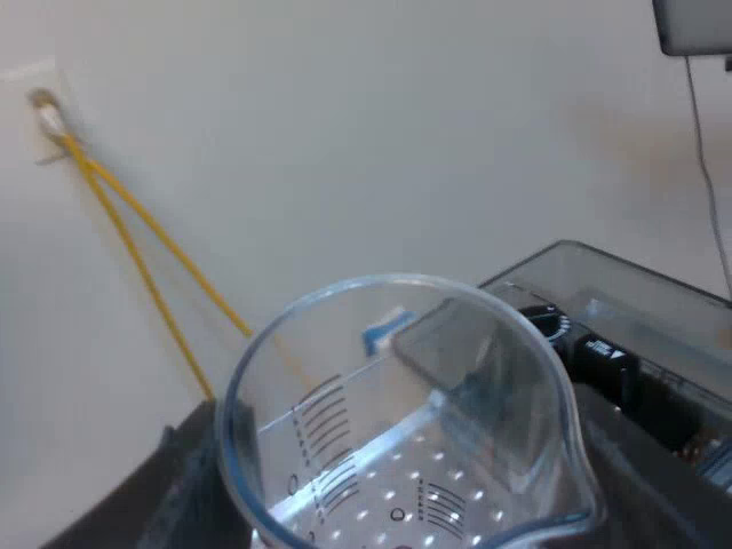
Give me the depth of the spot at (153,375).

1.103 metres

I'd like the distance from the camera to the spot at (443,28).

1.030 metres

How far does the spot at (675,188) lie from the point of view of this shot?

1.367 metres

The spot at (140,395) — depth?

1.102 metres

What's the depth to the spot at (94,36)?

0.919 metres

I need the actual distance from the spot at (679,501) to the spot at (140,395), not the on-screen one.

1.108 metres

